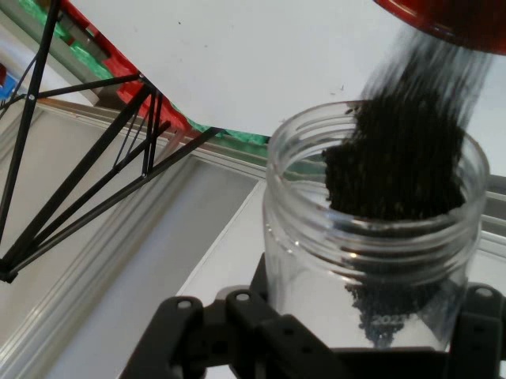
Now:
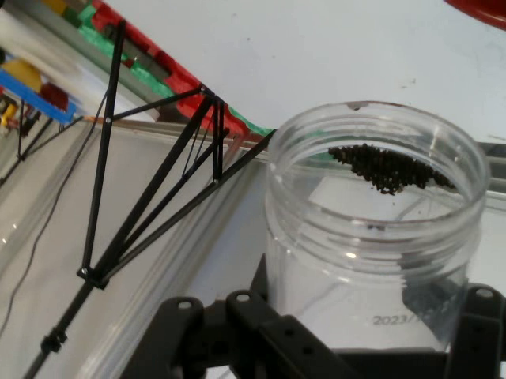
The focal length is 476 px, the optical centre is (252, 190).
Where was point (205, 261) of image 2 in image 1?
[131, 259]
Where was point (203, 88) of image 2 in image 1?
[141, 76]
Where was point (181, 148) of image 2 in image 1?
[113, 136]
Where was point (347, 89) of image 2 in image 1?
[279, 90]
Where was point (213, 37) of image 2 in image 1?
[145, 18]
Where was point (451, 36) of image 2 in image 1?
[380, 41]
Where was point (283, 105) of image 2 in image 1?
[218, 101]
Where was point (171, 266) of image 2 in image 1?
[93, 261]
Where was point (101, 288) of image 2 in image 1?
[8, 282]
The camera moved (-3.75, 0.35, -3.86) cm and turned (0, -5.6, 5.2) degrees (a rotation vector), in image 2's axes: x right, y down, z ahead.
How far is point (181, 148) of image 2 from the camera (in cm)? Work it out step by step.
In image 1: (113, 136)
Lens distortion: small
Corrected for the turn = (113, 136) rotated by (0, 5.6, -5.2) degrees = (158, 148)
Disparity in x = 158 - 181 = -23 px
Pixels from centre = 158 - 252 = -94 px
Depth = (focal length · move right - pixels from centre · move ahead) / disparity = (476 · (-3.75) - (-94) · (-3.86)) / (-23) = (-1785 - 362.84) / (-23) = -2147.84 / (-23) = 93.4 cm
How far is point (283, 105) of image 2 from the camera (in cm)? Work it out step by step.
In image 1: (218, 101)
Lens distortion: small
Corrected for the turn = (218, 101) rotated by (0, 5.6, -5.2) degrees = (257, 103)
Disparity in x = 257 - 283 = -26 px
Pixels from centre = 257 - 252 = 5 px
Depth = (focal length · move right - pixels from centre · move ahead) / disparity = (476 · (-3.75) - 5 · (-3.86)) / (-26) = (-1785 - (-19.3)) / (-26) = -1765.7 / (-26) = 67.9 cm
